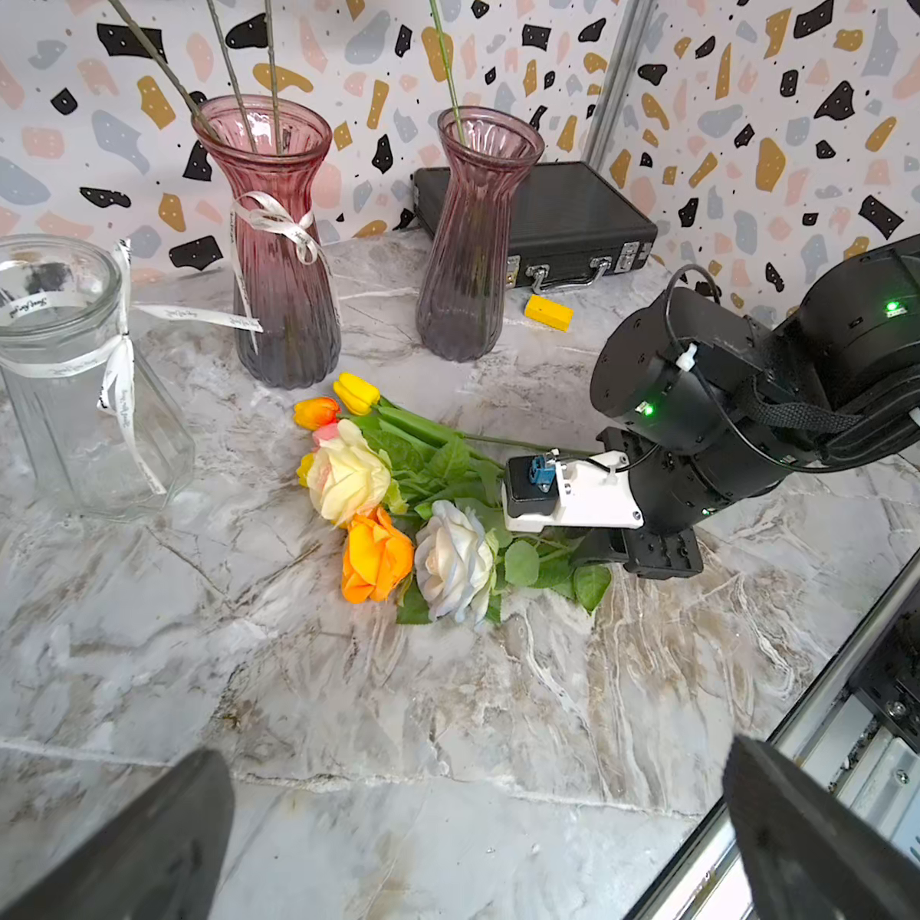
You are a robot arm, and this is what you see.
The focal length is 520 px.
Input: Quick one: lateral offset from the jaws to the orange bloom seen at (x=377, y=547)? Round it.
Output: left by 8cm
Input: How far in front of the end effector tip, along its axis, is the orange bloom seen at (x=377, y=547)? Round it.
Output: 27cm
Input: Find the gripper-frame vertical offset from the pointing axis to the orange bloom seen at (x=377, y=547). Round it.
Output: down by 14cm
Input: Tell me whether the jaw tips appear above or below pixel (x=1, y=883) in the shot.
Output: above
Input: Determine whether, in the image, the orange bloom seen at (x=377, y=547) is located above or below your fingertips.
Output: above
